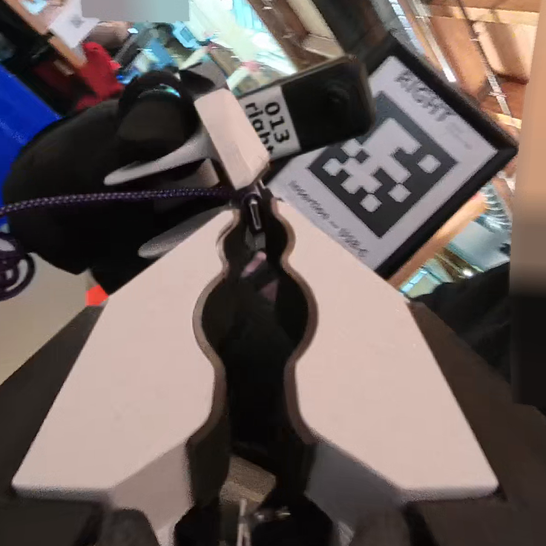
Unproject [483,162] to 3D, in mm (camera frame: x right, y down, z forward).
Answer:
(289, -154, 675)

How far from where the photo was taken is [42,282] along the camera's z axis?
502mm

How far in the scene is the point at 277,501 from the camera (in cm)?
42.1

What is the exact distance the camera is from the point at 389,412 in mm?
74

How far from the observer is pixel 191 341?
8.6 centimetres

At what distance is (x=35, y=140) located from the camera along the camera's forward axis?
225 mm

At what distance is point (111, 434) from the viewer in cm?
7.0

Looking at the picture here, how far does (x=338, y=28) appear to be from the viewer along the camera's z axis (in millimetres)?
4569

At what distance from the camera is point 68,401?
0.244ft

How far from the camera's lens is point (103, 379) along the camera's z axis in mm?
78

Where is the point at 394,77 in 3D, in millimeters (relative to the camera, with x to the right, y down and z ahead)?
(171, -277, 683)
